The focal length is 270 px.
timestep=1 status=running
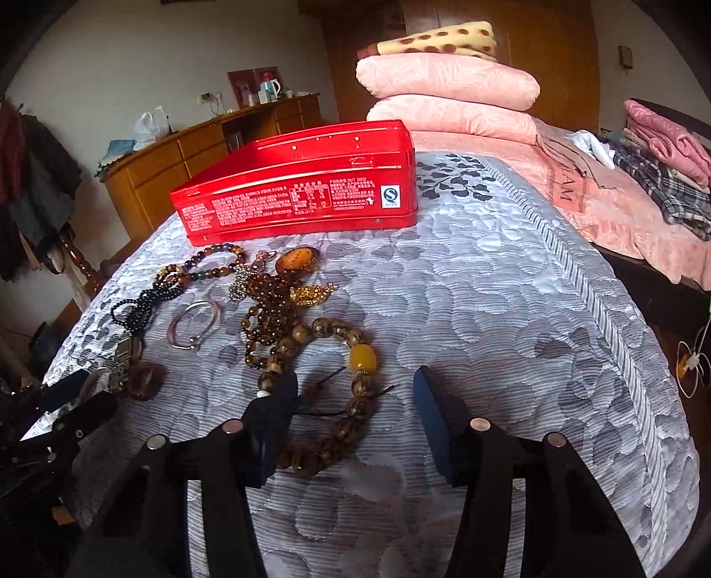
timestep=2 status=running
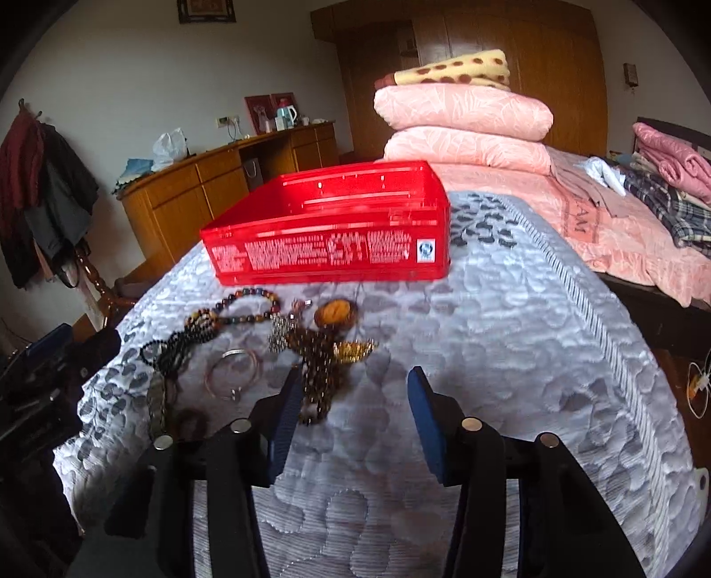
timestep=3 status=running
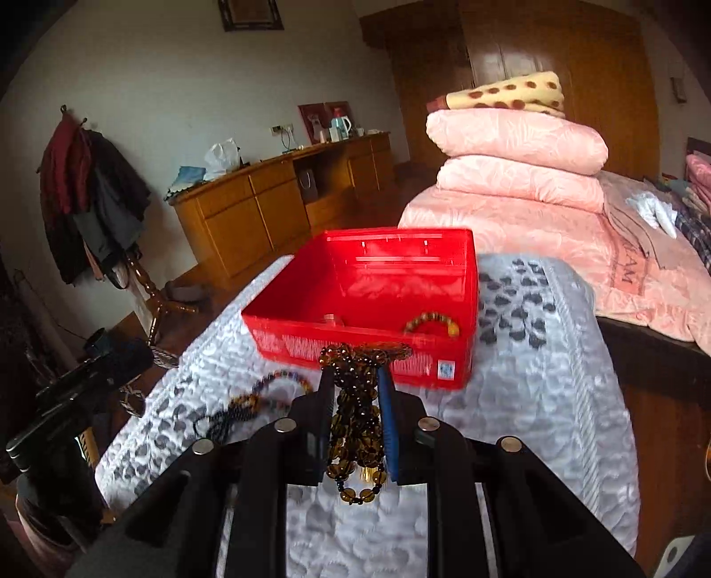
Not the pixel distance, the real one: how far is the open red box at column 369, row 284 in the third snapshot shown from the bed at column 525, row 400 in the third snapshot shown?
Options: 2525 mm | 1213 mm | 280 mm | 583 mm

280 mm

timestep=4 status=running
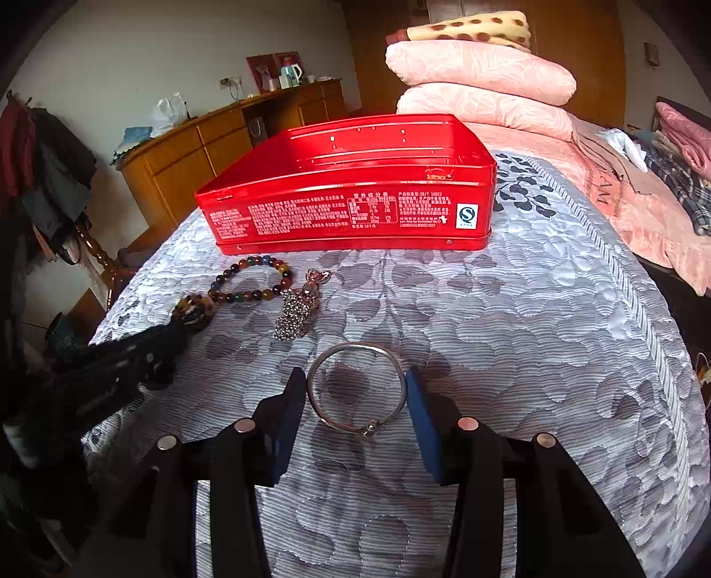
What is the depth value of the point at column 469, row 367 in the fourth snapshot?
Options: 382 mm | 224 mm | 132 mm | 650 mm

132 mm

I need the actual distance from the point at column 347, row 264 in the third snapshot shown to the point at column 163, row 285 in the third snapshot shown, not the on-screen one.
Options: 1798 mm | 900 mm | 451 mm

1798 mm

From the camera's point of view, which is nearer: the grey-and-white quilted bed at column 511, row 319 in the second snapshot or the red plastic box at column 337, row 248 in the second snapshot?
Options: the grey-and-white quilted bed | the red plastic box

the grey-and-white quilted bed

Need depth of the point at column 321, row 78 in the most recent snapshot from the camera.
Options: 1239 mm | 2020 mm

2020 mm

